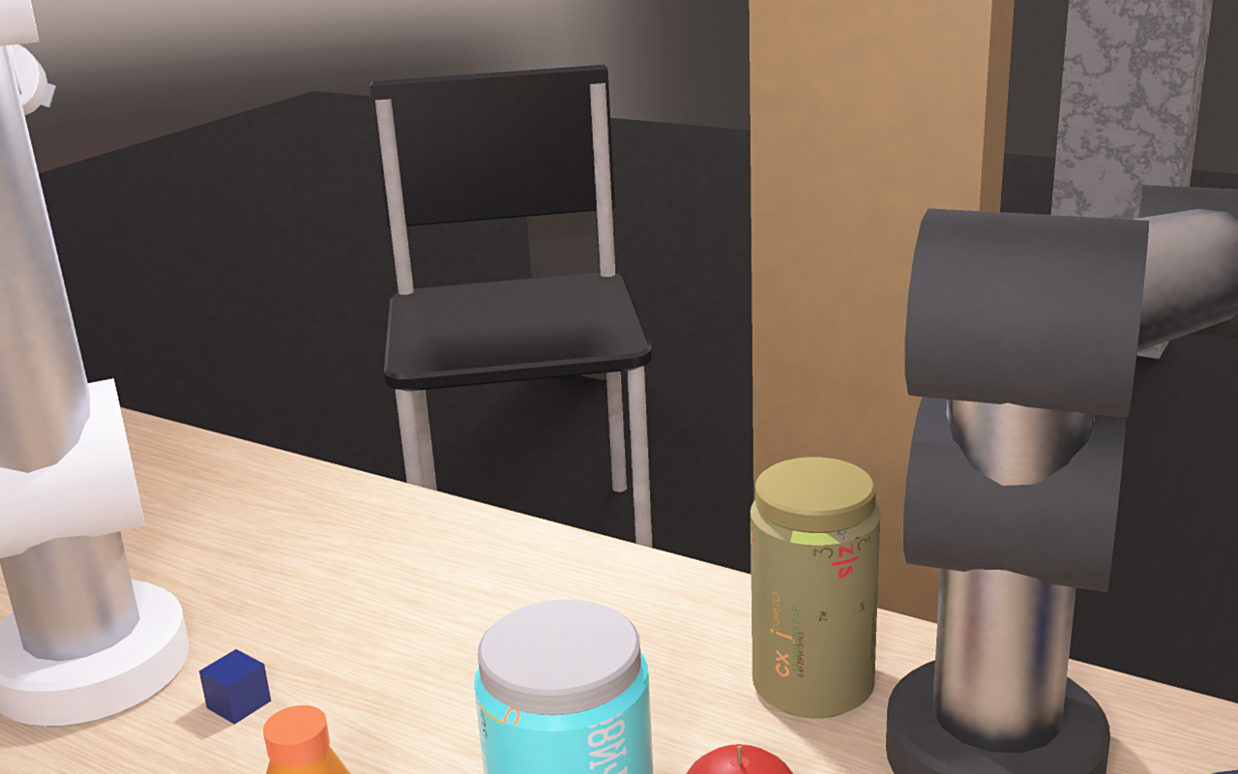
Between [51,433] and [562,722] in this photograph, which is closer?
[562,722]

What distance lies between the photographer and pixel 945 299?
2.101 ft

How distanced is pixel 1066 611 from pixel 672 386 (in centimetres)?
248.4

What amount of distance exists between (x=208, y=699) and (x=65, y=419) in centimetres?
20.6

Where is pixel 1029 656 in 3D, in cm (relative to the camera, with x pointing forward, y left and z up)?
(73.5, -22.1, -14.5)

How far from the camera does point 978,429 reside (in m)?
0.683

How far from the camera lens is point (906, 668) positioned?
2.940 ft

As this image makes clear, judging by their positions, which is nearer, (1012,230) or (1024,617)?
(1012,230)

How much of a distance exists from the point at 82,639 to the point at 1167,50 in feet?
8.941

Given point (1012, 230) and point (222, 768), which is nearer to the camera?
point (1012, 230)

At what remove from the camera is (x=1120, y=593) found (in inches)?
91.99

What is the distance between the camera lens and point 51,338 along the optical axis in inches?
31.05

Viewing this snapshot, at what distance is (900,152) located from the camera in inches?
67.72

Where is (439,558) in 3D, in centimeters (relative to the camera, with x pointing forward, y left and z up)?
(105.1, 13.8, -13.2)

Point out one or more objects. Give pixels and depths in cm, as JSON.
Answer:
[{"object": "jar", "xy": [563, 692], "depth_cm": 64.1}]

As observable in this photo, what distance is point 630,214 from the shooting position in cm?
449.2

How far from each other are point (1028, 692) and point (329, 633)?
0.483 metres

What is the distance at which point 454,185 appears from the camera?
2474 millimetres
